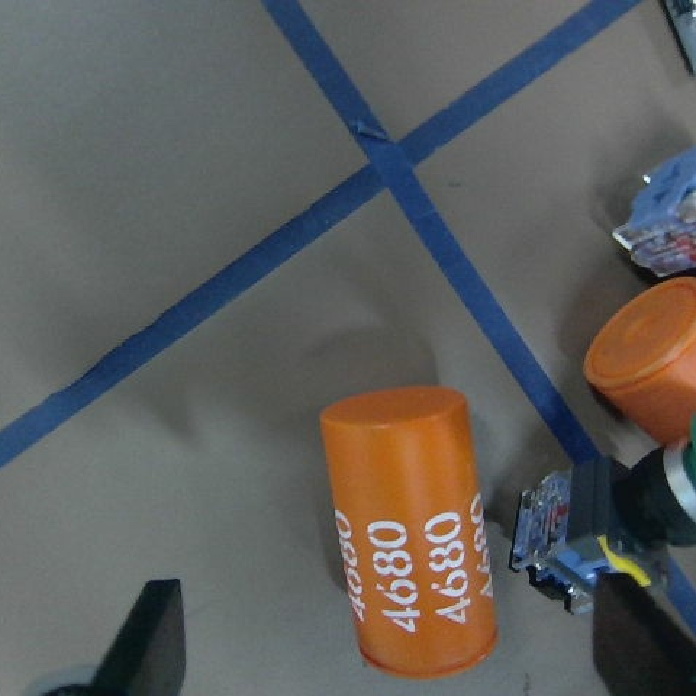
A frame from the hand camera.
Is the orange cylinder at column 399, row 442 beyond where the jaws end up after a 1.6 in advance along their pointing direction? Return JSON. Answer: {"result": false}
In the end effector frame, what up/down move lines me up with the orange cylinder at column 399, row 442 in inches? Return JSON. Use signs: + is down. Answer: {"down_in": -1.1}
